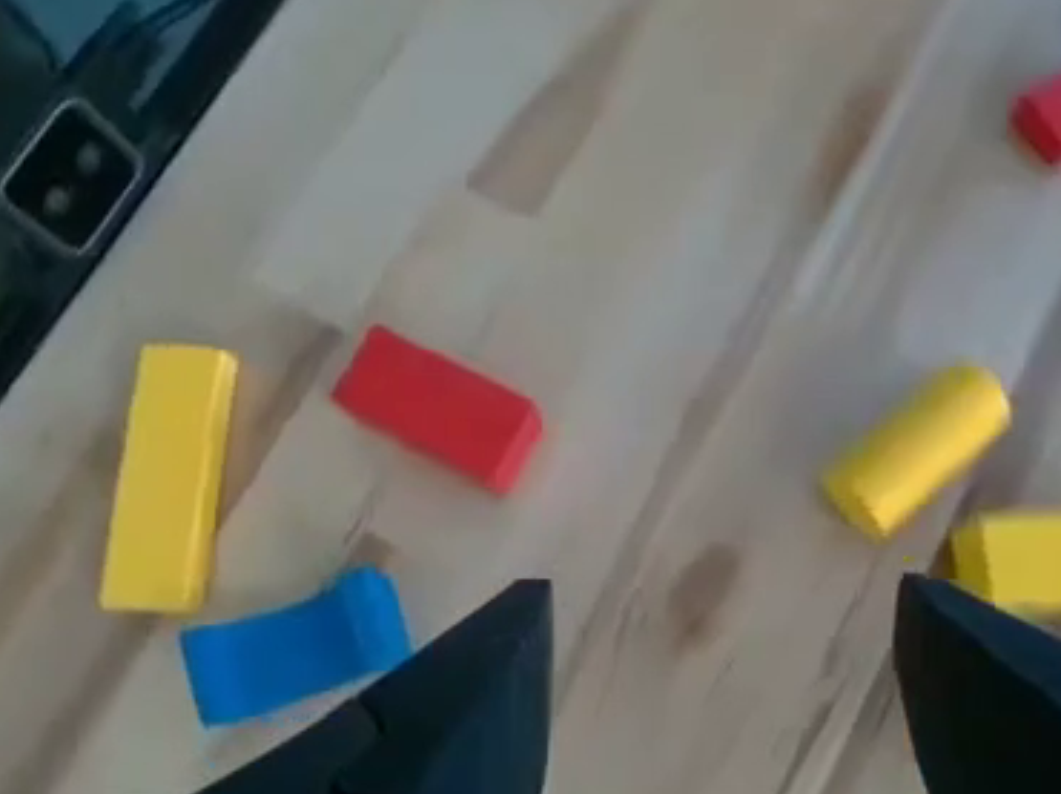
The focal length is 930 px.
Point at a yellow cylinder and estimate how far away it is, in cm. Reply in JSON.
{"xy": [916, 448], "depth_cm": 30.3}
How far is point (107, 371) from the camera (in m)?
0.33
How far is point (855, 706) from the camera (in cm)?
31.4
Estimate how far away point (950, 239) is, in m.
0.35
